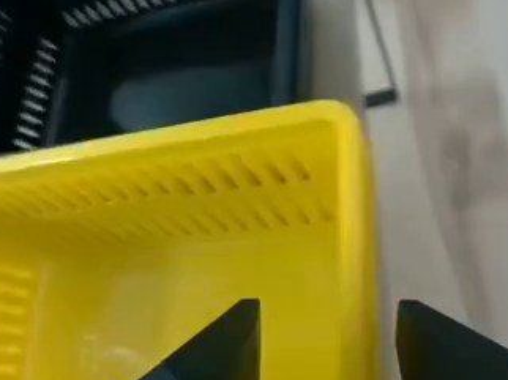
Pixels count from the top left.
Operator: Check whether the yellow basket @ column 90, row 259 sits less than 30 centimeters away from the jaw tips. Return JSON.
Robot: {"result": true}
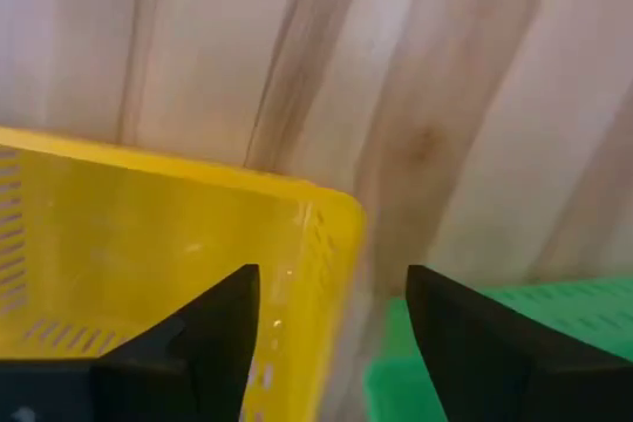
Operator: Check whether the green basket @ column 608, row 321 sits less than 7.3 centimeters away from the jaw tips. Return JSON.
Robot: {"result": false}
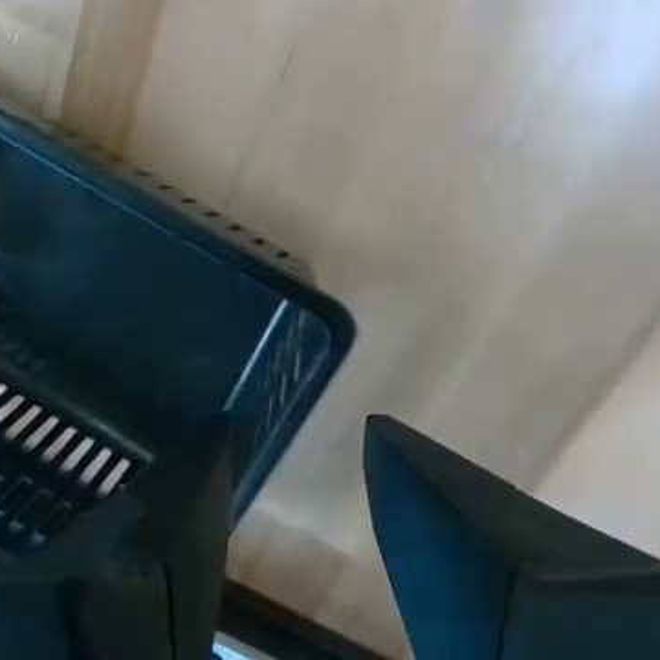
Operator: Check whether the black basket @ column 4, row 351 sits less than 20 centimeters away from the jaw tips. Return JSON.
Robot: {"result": true}
